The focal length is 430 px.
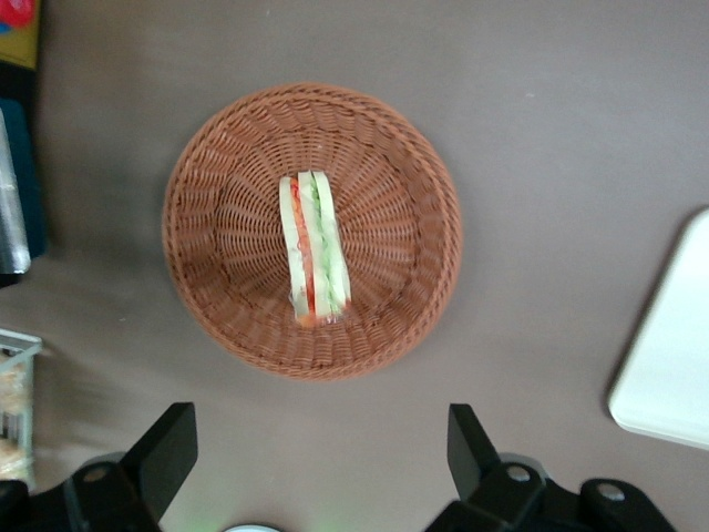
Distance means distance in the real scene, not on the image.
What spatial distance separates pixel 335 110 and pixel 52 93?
1.003ft

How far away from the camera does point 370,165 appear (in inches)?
17.09

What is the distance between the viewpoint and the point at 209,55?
1.398 feet

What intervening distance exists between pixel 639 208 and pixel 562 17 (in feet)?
0.66

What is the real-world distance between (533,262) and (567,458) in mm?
258

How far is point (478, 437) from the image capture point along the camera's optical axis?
0.400 ft

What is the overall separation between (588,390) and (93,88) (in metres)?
0.64

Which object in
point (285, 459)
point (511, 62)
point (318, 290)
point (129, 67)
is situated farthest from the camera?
point (285, 459)

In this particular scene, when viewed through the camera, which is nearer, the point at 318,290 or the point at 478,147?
the point at 318,290

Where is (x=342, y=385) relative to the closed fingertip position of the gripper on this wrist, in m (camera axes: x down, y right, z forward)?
(0.085, -0.006, 0.356)

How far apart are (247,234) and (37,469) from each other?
1.527ft

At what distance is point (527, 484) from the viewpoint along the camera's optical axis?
99 mm

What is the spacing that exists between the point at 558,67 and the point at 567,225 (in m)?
0.15

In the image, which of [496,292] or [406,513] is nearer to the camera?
[496,292]

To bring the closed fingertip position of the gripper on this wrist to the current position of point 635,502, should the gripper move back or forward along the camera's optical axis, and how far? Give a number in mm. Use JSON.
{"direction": "back", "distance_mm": 71}

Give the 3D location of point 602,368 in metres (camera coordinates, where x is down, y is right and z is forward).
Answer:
(0.111, 0.280, 0.489)

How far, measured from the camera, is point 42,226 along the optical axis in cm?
45.6

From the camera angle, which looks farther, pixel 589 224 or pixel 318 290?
pixel 589 224

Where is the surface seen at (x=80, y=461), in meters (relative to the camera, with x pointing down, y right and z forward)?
(0.258, -0.377, 0.580)

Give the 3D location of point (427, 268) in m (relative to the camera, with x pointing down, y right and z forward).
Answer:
(-0.003, 0.071, 0.438)

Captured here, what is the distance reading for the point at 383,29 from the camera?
0.41m

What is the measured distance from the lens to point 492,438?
0.53 m

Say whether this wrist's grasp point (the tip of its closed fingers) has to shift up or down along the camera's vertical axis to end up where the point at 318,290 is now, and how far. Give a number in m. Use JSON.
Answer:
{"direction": "up", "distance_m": 0.036}

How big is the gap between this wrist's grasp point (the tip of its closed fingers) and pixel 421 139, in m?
0.29

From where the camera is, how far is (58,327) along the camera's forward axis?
1.721ft

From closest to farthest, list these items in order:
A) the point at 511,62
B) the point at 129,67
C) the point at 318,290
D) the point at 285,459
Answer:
the point at 318,290
the point at 511,62
the point at 129,67
the point at 285,459

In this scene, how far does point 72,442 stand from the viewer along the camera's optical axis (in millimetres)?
572
